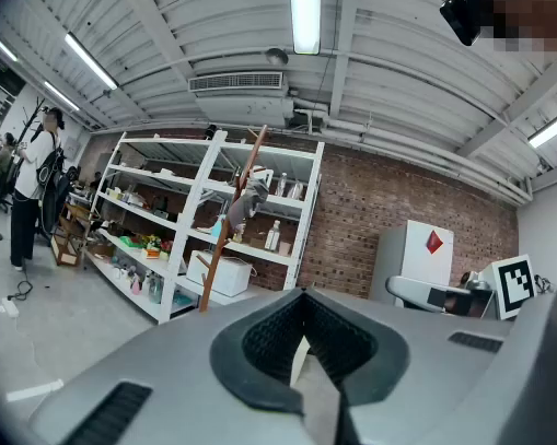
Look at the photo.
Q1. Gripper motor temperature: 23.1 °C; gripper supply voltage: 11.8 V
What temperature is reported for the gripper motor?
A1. The gripper motor temperature is 23.1 °C.

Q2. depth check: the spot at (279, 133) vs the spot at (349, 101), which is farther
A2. The spot at (279, 133)

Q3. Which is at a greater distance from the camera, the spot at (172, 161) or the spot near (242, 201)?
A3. The spot at (172, 161)

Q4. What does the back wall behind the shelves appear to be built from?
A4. Reddish-brown bricks

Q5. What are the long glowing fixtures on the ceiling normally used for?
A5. Lighting the room

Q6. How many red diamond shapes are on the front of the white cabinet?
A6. One

